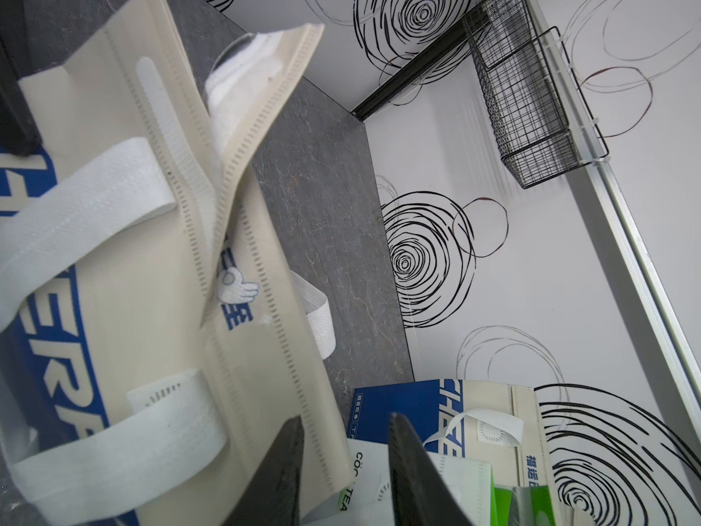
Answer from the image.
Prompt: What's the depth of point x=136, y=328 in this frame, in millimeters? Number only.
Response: 118

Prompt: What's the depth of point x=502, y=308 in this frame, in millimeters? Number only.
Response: 602

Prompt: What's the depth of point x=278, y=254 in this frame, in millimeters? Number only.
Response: 112

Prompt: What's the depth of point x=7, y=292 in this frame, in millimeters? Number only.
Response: 119

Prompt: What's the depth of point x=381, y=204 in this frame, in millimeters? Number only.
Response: 801

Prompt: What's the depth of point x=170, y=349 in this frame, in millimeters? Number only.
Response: 116

